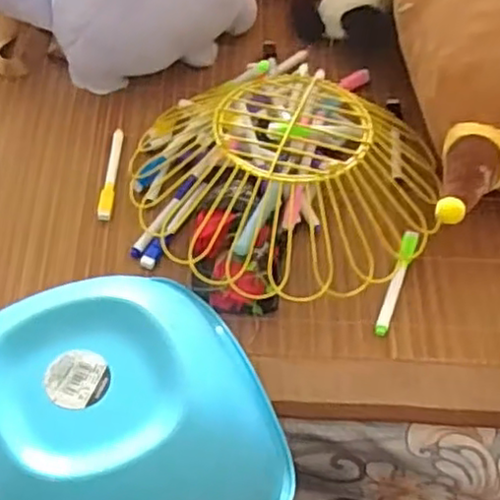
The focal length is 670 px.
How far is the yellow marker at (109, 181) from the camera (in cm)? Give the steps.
Edge pixels: (117, 129), (102, 222)
Real span parallel to the image plane ≈ 9.2 cm
Apparent span = √((117 − 102)² + (222 − 129)²) = 94 px
Distance from the camera = focal length × real span ÷ apparent span = 670 × 9.2 ÷ 94 = 65.6 cm
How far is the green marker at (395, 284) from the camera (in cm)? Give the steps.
Edge pixels: (414, 231), (381, 337)
Real span parallel to the image plane ≈ 9.7 cm
Apparent span = √((414 − 381)² + (337 − 231)²) = 111 px
Distance from the camera = focal length × real span ÷ apparent span = 670 × 9.7 ÷ 111 = 58.5 cm
